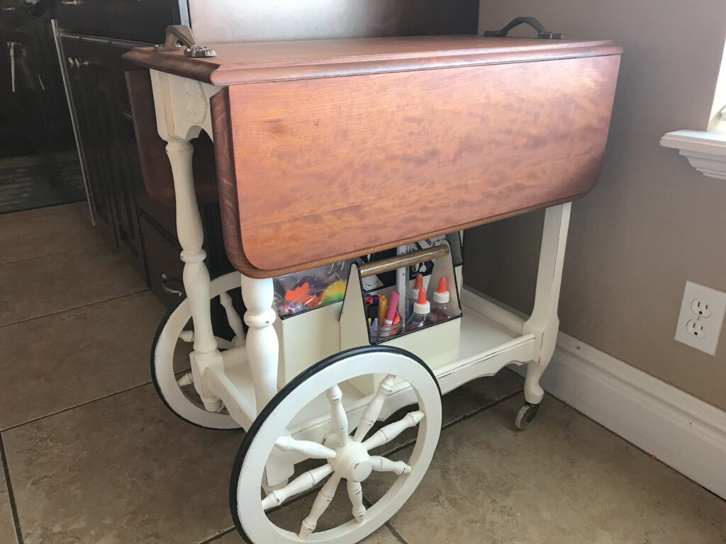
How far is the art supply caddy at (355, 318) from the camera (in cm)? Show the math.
Edges: (273, 306), (461, 306)
Physical size across the line of sight ≈ 32.4 cm
Apparent size = 461 − 273 = 188 px
Focal length ≈ 590 px
Distance from the camera = focal length × physical size ÷ apparent size = 590 × 32.4 ÷ 188 = 101.7 cm
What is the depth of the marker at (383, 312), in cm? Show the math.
Edges: (384, 294), (381, 326)
Physical size across the line of sight ≈ 5.6 cm
Apparent size = √((384 − 381)² + (326 − 294)²) = 32 px
Distance from the camera = focal length × physical size ÷ apparent size = 590 × 5.6 ÷ 32 = 103.2 cm
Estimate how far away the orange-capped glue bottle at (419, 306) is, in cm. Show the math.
Edges: (424, 288), (409, 331)
Physical size across the line of sight ≈ 7.9 cm
Apparent size = √((424 − 409)² + (331 − 288)²) = 46 px
Distance from the camera = focal length × physical size ÷ apparent size = 590 × 7.9 ÷ 46 = 101.3 cm
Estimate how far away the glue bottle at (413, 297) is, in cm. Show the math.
Edges: (422, 274), (407, 314)
Physical size across the line of sight ≈ 7.8 cm
Apparent size = √((422 − 407)² + (314 − 274)²) = 43 px
Distance from the camera = focal length × physical size ÷ apparent size = 590 × 7.8 ÷ 43 = 107.0 cm
